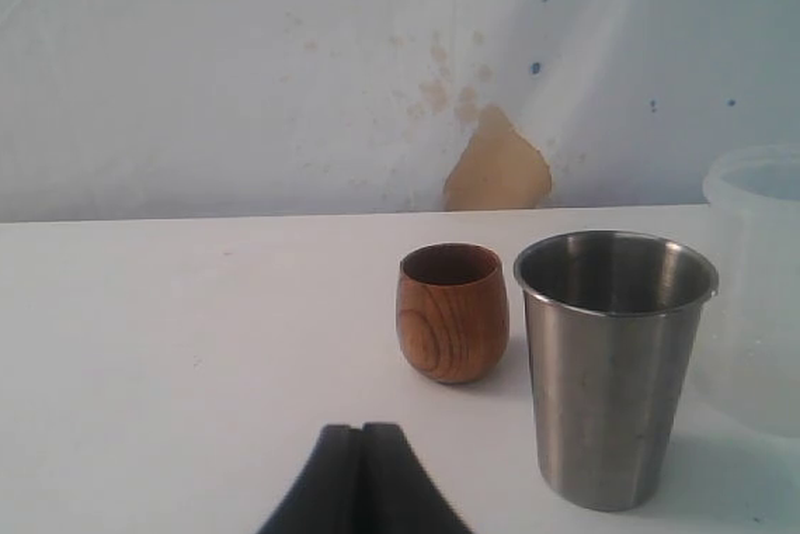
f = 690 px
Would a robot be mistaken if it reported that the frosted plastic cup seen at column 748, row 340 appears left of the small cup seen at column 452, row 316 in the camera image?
Yes.
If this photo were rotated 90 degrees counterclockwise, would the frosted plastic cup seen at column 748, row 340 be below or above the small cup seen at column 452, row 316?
Above.
